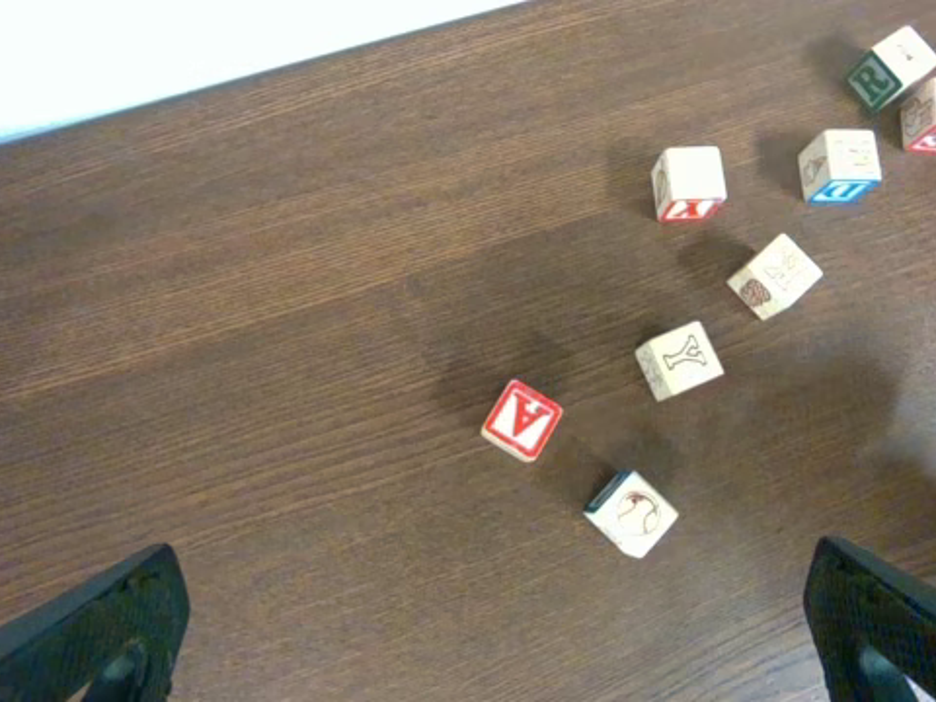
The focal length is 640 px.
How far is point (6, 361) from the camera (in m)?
0.33
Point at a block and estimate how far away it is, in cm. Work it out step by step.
Location: (779, 275)
Edge pixels: (748, 305), (802, 251)
Size in the image = √((802 − 748)² + (305 − 251)²) = 76 px
Physical size ≈ 3.9 cm
Depth = focal length × physical size / size in the image = 640 × 3.9 / 76 = 32.8 cm
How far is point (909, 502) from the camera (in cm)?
34.4
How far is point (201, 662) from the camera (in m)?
0.30
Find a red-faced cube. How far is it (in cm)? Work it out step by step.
Location: (523, 420)
Edge pixels: (495, 405), (548, 437)
Size in the image = √((548 − 495)² + (437 − 405)²) = 62 px
Physical size ≈ 3.0 cm
Depth = focal length × physical size / size in the image = 640 × 3.0 / 62 = 31.0 cm
